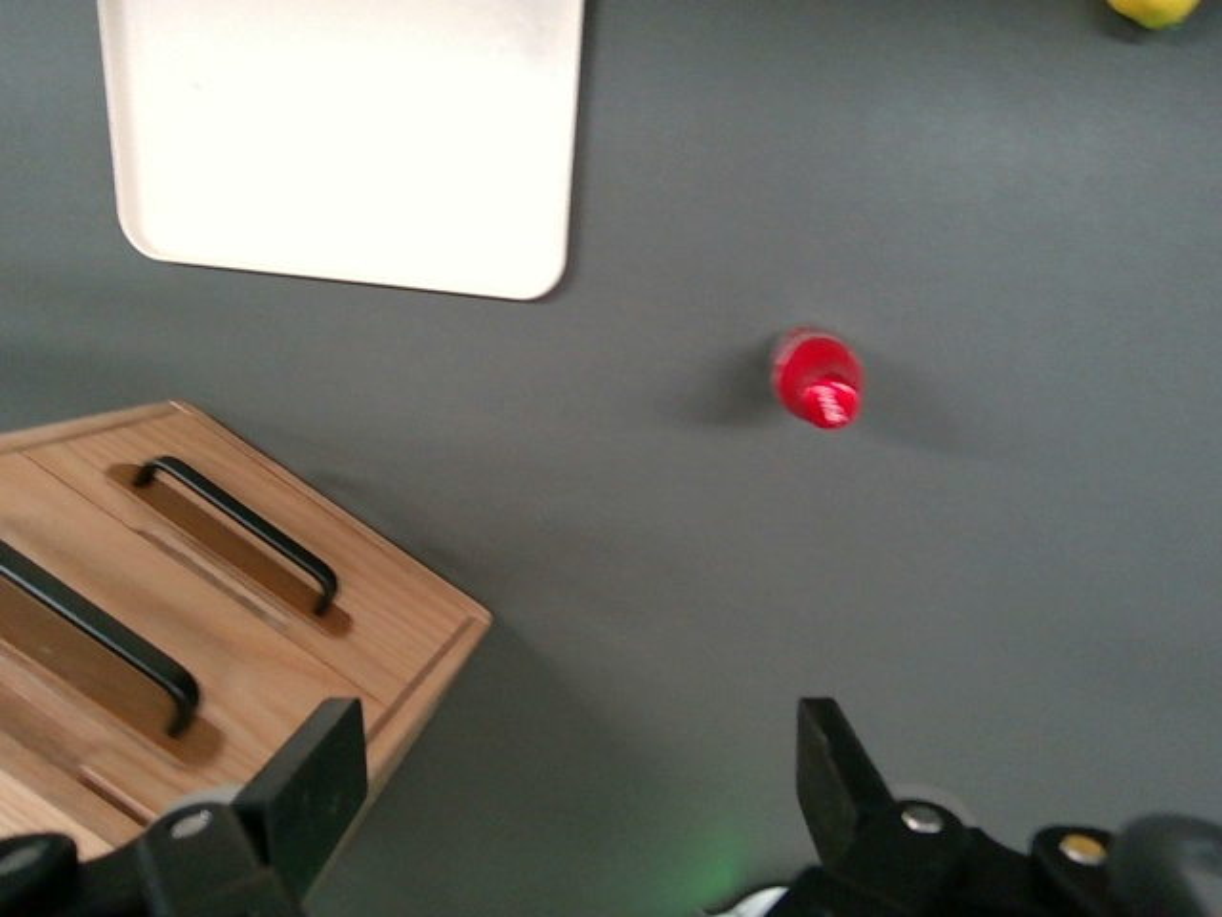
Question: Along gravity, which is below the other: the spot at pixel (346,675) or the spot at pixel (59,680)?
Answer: spot at pixel (346,675)

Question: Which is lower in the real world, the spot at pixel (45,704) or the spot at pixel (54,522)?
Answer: spot at pixel (54,522)

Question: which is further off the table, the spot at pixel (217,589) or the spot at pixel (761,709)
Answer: spot at pixel (217,589)

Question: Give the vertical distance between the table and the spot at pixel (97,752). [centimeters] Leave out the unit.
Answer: 30.8

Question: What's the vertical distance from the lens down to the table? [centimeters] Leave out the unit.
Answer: 57.1

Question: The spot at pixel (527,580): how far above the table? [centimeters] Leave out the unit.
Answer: 0.0

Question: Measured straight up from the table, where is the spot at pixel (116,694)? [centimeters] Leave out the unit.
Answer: 28.2

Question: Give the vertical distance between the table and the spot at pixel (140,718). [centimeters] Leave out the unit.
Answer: 28.4

